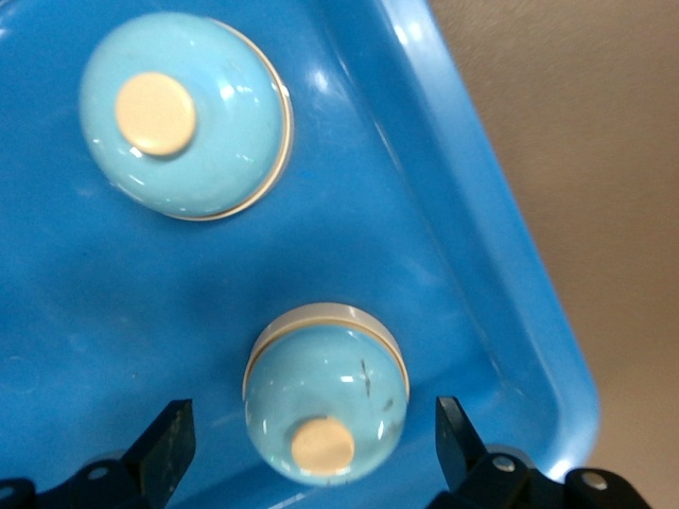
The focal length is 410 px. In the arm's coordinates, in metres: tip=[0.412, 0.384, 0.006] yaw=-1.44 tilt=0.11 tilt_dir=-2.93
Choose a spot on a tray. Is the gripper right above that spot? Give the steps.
Tray: pixel (135, 310)
Spot straight below the gripper: (314, 405)
Gap right in the image: about -0.070 m
Gap up in the image: about 0.038 m
Image right, in the arm's axes = (cos(yaw), sin(yaw)) = (cos(-1.44), sin(-1.44)) = (0.130, -0.991)
Image up, in the arm's axes = (-sin(yaw), cos(yaw)) = (0.991, 0.130)
Move = gap right * image right + gap up * image up = -0.070 * (0.130, -0.991) + 0.038 * (0.991, 0.130) = (0.029, 0.074) m
Goal = tip + move = (0.412, 0.384) + (0.029, 0.074) = (0.441, 0.458) m
Length of the move = sqrt(0.029^2 + 0.074^2) = 0.079 m
Lined up (within 0.02 m)? 0.079 >= 0.02, so no
